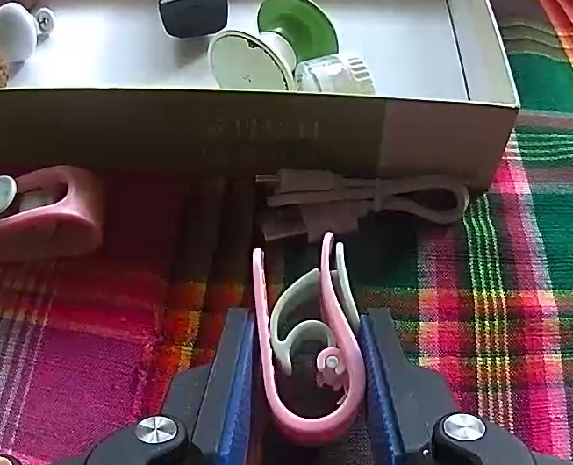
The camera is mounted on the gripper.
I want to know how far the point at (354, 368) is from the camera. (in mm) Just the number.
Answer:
109
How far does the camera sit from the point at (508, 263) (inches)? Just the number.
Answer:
5.7
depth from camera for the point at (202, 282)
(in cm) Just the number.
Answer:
14.6
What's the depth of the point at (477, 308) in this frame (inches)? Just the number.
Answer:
5.4
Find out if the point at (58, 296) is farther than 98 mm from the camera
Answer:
Yes.
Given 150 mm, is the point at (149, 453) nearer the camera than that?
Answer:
Yes.
